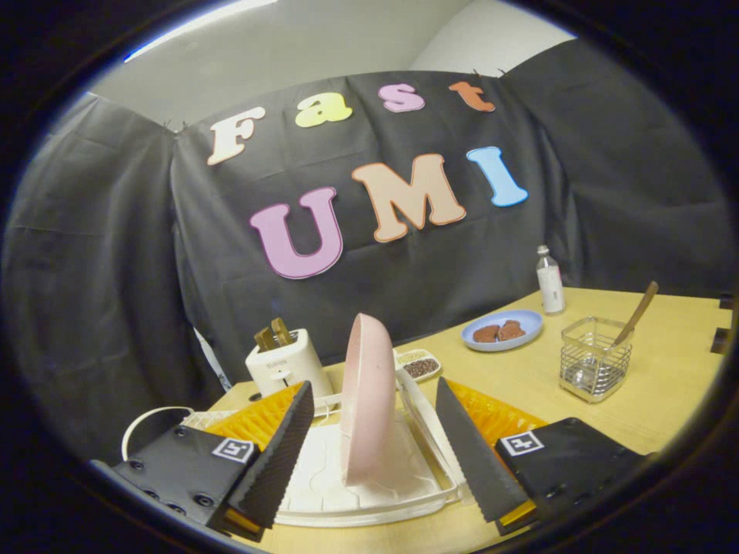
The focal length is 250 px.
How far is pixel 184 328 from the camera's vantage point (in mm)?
734

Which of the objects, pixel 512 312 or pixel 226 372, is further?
pixel 226 372

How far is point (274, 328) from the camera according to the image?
1.643ft

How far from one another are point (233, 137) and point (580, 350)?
4.196 ft

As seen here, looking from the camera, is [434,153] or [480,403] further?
[434,153]

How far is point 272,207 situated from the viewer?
0.80 metres

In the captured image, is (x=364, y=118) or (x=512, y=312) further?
(x=364, y=118)

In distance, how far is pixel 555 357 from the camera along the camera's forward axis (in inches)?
14.43

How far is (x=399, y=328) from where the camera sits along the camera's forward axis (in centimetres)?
86.6

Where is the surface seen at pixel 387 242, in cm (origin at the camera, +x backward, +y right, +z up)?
(-85.4, 6.1, 13.5)

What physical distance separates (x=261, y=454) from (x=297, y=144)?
1021mm

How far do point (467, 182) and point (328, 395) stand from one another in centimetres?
94.4

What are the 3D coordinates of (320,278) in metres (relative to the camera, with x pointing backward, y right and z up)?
(-0.831, -0.163, -0.004)

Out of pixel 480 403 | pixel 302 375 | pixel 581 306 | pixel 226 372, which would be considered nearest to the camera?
pixel 480 403

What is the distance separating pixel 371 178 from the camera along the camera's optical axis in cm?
84.1

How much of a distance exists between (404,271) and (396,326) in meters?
0.22

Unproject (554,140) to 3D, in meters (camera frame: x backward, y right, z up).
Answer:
(-0.800, 0.901, 0.793)

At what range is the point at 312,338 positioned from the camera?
837mm

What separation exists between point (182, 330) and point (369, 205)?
859 mm

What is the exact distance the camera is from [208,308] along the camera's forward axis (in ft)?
2.49

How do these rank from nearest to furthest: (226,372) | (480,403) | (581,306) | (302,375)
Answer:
(480,403), (302,375), (581,306), (226,372)

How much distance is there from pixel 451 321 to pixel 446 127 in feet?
3.07

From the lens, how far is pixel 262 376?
1.277ft
